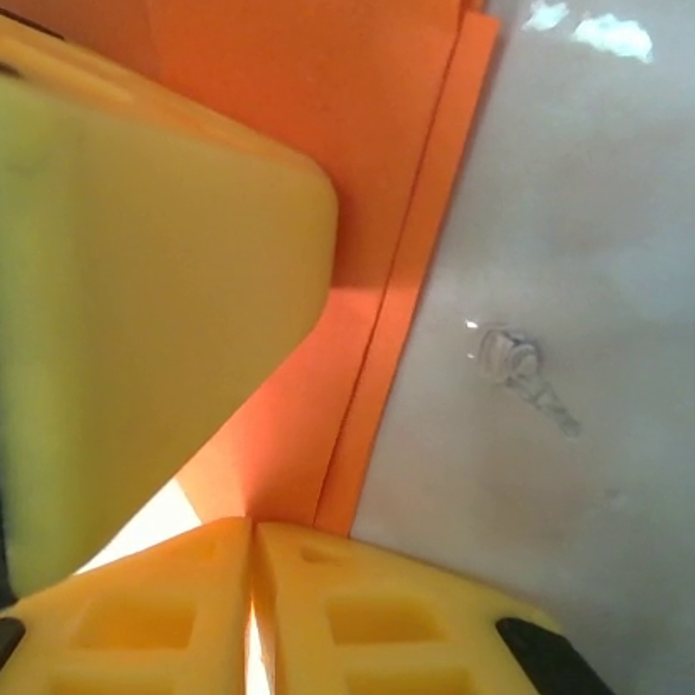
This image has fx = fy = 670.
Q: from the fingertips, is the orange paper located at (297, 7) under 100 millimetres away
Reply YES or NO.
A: YES
